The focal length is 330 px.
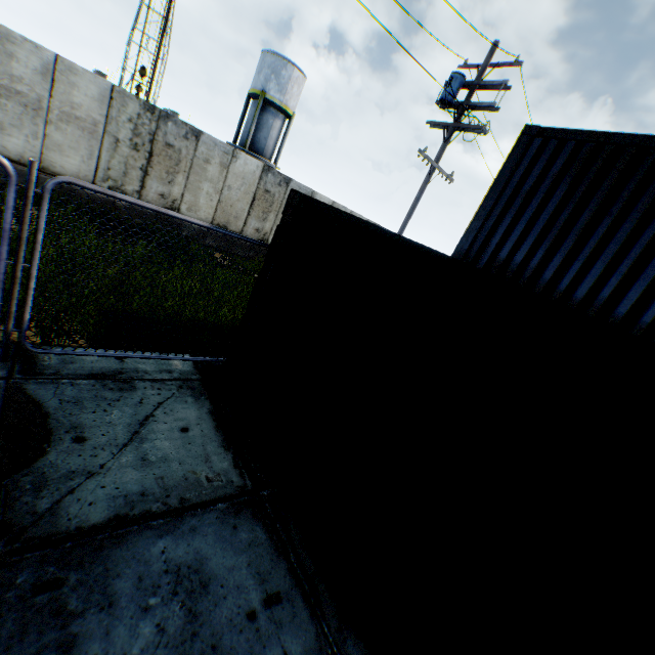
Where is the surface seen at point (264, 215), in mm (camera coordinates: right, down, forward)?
(-2586, -4603, 13453)

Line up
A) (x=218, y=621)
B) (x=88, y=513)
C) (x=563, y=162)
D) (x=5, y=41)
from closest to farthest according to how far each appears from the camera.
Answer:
1. (x=218, y=621)
2. (x=88, y=513)
3. (x=563, y=162)
4. (x=5, y=41)

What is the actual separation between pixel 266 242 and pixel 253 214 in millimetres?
1319

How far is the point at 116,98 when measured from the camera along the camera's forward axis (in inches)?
367

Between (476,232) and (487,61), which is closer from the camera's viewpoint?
(476,232)

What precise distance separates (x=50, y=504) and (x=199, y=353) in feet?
11.1

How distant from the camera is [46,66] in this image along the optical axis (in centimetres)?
831

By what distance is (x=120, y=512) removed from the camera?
2773mm

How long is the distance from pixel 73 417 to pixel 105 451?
58 cm

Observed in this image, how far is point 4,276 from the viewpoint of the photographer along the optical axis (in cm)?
329

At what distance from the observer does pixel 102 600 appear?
223 cm

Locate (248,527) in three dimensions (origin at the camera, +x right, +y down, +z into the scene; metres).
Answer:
(-0.76, 1.92, 3.13)

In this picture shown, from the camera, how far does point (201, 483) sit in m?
3.34

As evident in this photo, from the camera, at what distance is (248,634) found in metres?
2.40

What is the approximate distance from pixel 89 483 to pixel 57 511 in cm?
30

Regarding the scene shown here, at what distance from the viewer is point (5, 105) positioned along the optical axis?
325 inches

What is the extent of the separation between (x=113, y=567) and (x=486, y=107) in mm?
13569

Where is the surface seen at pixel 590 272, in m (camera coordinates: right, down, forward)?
(4.31, -0.90, 5.37)

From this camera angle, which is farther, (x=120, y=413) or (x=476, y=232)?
(x=476, y=232)

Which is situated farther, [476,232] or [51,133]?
[51,133]

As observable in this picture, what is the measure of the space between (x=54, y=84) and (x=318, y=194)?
29.2 feet

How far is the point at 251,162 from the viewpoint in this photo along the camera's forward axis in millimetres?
12148

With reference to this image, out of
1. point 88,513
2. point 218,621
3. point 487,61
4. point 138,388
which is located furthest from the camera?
point 487,61
